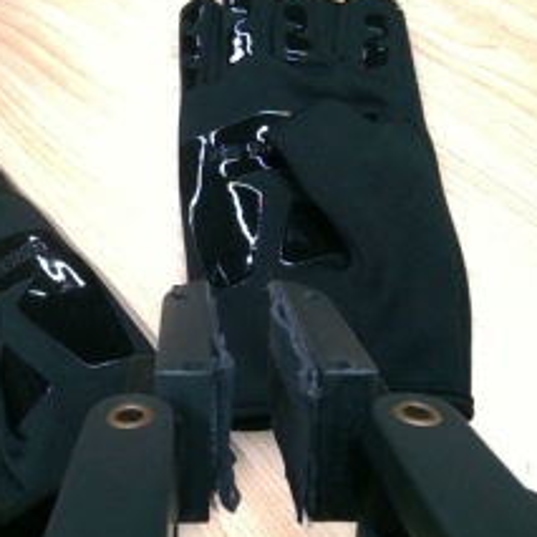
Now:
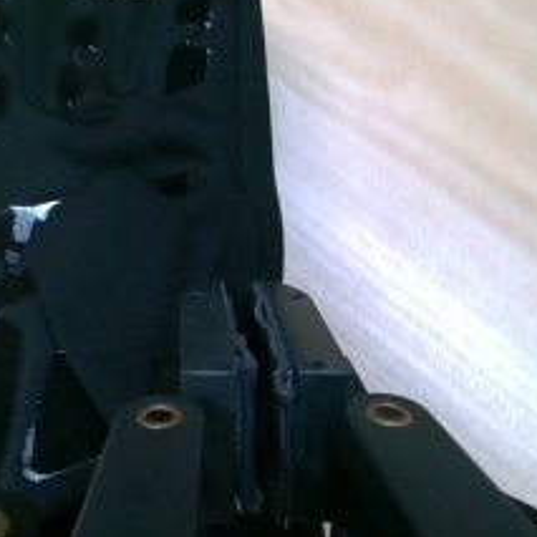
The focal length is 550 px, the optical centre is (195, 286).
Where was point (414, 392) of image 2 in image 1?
[509, 232]
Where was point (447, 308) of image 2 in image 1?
[530, 183]
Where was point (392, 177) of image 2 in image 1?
[487, 105]
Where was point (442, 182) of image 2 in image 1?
[523, 108]
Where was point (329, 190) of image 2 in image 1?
[443, 112]
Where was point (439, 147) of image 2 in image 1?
[520, 87]
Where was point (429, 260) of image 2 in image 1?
[516, 155]
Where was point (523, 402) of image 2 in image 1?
out of view
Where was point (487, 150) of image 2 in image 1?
out of view
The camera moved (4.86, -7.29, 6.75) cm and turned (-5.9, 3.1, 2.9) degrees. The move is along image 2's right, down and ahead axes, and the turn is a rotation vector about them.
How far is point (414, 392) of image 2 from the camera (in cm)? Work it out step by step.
Same point in image 1: (509, 232)
Lens distortion: small
Without the rotation = (509, 232) rotated by (5.9, -3.1, -2.9) degrees = (471, 161)
Disparity in y = 161 - 392 = -231 px
Pixels from centre = 161 - 286 = -125 px
Depth = (focal length * move down - pixels from centre * move ahead) / disparity = (550 * (-7.29) - (-125) * 6.75) / (-231) = (-4009.5 - (-843.75)) / (-231) = -3165.75 / (-231) = 13.7 cm
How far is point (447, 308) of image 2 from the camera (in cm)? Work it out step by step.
Same point in image 1: (530, 183)
Lens distortion: small
Without the rotation = (530, 183) rotated by (5.9, -3.1, -2.9) degrees = (492, 111)
Disparity in y = 111 - 308 = -197 px
Pixels from centre = 111 - 286 = -175 px
Depth = (focal length * move down - pixels from centre * move ahead) / disparity = (550 * (-7.29) - (-175) * 6.75) / (-197) = (-4009.5 - (-1181.25)) / (-197) = -2828.25 / (-197) = 14.4 cm
